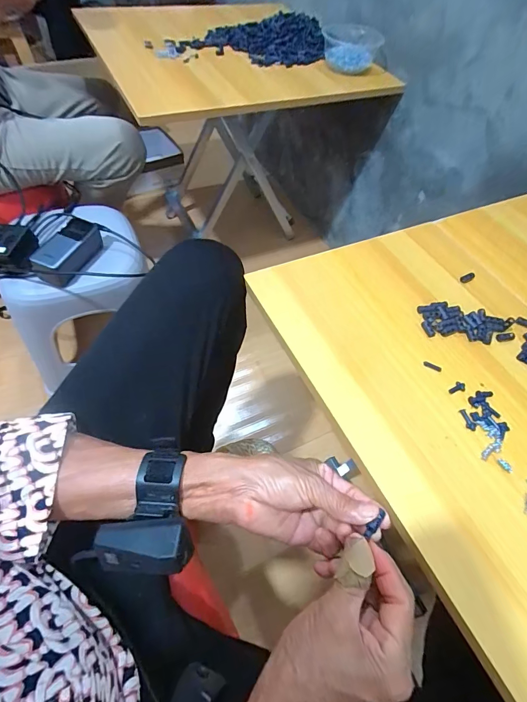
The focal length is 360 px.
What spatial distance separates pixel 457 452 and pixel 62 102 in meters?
1.185

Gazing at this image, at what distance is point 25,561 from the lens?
0.928ft

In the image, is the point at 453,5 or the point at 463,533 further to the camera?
the point at 453,5

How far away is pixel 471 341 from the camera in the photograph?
393mm

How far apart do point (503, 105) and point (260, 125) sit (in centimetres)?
80.3

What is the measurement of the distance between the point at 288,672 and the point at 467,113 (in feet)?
3.058

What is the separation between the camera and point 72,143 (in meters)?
0.741

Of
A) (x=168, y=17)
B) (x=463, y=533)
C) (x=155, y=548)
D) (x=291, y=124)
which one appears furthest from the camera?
(x=291, y=124)

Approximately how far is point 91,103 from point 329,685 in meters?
1.255

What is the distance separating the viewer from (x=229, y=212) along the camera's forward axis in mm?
1411

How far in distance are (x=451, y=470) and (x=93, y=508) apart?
0.991 ft

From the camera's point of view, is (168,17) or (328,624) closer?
(328,624)

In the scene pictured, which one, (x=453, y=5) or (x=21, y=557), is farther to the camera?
(x=453, y=5)

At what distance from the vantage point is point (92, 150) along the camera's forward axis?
74.7 centimetres

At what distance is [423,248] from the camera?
1.543ft

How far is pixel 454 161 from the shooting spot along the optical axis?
0.780m

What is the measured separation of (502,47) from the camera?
2.089ft

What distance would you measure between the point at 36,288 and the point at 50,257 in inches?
2.83

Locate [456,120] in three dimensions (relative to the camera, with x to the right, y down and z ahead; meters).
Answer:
(0.402, -0.480, 0.753)

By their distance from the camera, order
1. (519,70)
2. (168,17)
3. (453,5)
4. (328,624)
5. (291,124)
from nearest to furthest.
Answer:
(328,624)
(519,70)
(453,5)
(168,17)
(291,124)

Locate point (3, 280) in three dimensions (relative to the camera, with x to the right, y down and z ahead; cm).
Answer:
(-47.0, -12.8, 65.5)

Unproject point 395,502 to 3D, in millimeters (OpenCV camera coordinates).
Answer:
(109, 125, 298)

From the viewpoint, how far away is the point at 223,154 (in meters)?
1.284
